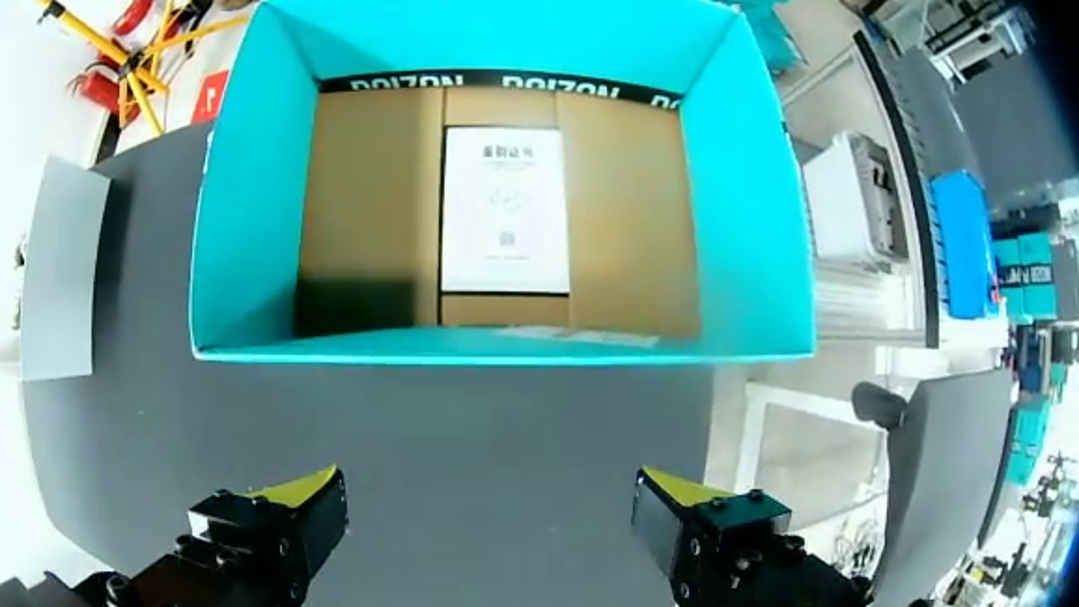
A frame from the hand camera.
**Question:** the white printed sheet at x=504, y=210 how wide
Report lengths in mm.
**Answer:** For the white printed sheet at x=504, y=210, the width is 114 mm.

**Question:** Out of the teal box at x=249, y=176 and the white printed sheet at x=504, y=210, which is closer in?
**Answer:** In the depth comparison of the teal box at x=249, y=176 and the white printed sheet at x=504, y=210, the closer one is the teal box.

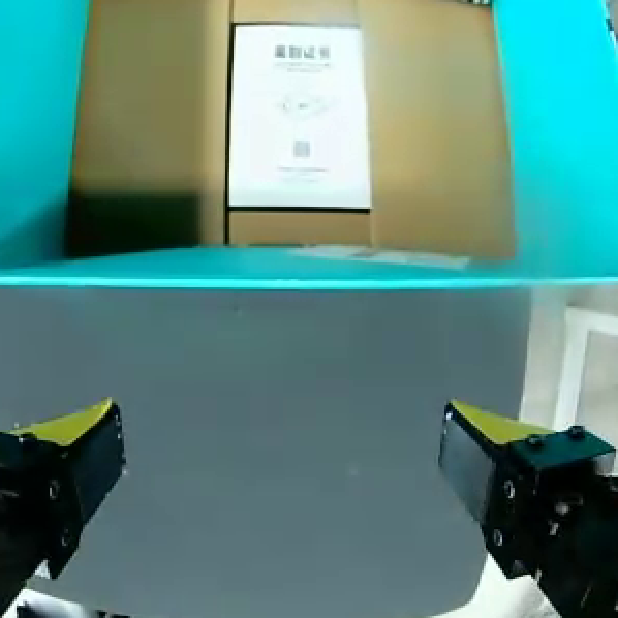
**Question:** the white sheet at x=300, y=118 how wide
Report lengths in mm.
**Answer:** For the white sheet at x=300, y=118, the width is 113 mm.

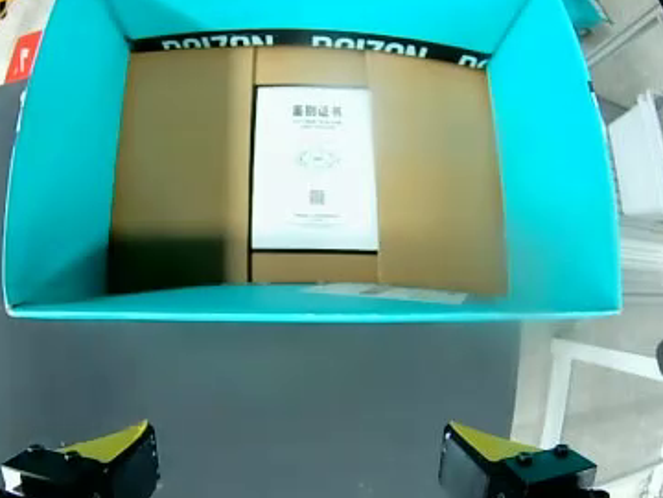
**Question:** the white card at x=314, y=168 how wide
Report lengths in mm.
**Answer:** For the white card at x=314, y=168, the width is 113 mm.

